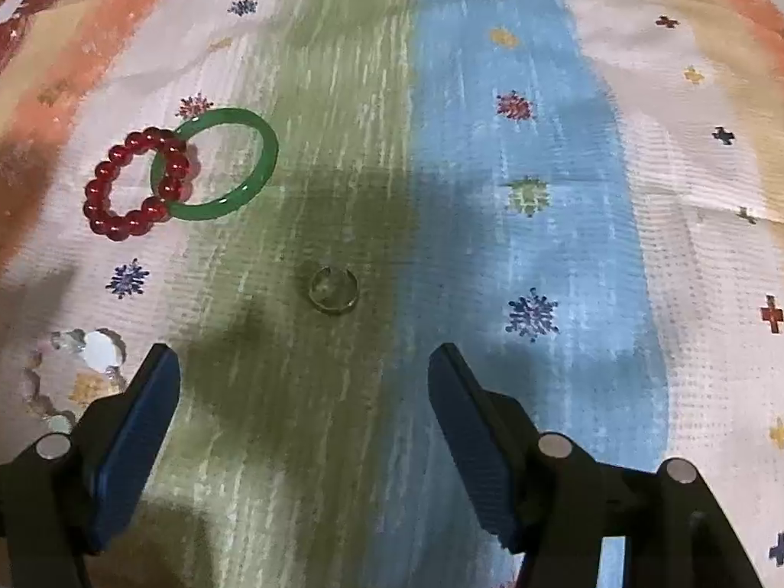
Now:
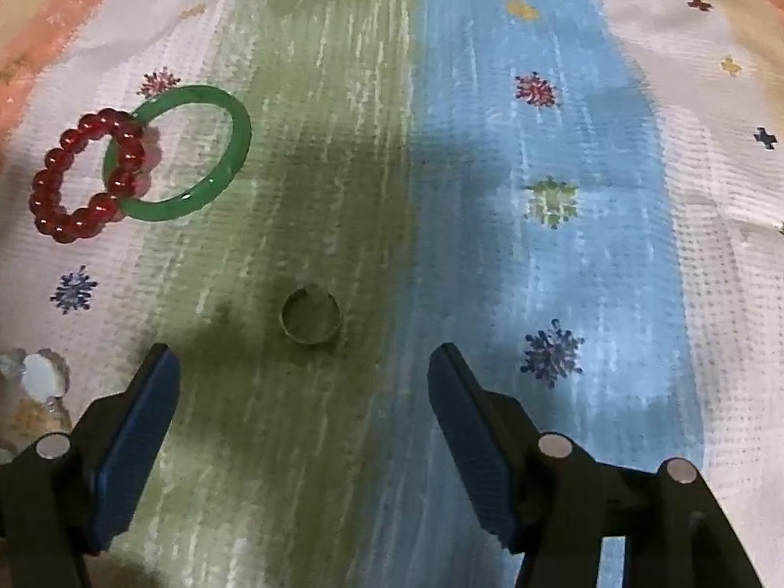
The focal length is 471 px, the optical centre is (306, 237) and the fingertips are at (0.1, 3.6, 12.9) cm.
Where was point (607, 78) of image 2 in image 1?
[578, 92]
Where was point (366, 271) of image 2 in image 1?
[375, 255]
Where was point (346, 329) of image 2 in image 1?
[362, 299]
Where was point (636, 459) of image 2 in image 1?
[608, 400]
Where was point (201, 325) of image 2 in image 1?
[243, 301]
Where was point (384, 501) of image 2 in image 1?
[399, 435]
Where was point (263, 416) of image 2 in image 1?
[296, 371]
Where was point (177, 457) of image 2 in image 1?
[223, 409]
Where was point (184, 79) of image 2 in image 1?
[217, 103]
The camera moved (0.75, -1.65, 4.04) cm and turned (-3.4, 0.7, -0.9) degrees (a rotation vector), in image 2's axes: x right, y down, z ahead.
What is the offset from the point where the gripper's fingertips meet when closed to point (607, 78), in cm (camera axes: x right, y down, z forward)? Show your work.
In image 1: (578, 92)
Lens distortion: too large to triangulate
Depth by eye ≈ 18.8 cm
Right of the camera ≈ 14.9 cm
Down from the camera ≈ -7.9 cm
From the fingertips = (right, down, depth) - fingertips = (14.9, -7.9, 18.8) - (0.1, 3.6, 12.9) = (14.8, -11.5, 5.9) cm
Between the fingers? no
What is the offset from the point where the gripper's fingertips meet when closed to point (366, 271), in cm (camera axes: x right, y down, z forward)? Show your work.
In image 1: (375, 255)
Lens distortion: small
Corrected for the turn = (375, 255) rotated by (3.4, -0.7, 0.9) degrees = (369, 228)
Shift in y = 228 - 271 = -43 px
Pixels from centre = 228 - 237 = -9 px
Depth = (focal length * move down - pixels from centre * move ahead) / shift = (471 * (-1.65) - (-9) * 4.04) / (-43) = (-777.15 - (-36.36)) / (-43) = -740.79 / (-43) = 17.2 cm
Right of the camera = (x - centre x) * depth / focal length = (366 - 306) * 17.2 / 471 = 2.2 cm
Down from the camera = (y - centre y) * depth / focal length = (271 - 237) * 17.2 / 471 = 1.2 cm
From the fingertips = (right, down, depth) - fingertips = (2.2, 1.2, 17.2) - (0.1, 3.6, 12.9) = (2.1, -2.4, 4.3) cm
Between the fingers? no
